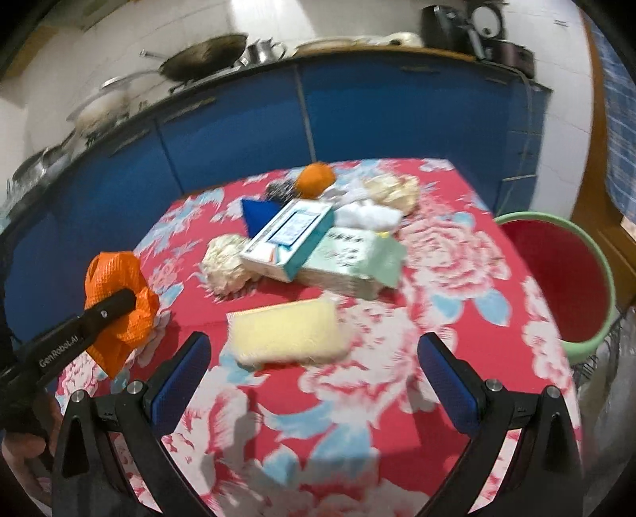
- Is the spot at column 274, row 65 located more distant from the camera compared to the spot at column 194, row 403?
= Yes
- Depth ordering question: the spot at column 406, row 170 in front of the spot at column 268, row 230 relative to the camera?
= No
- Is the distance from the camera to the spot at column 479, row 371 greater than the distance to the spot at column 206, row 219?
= No
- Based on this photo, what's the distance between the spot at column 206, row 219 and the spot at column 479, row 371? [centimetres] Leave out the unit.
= 40.6
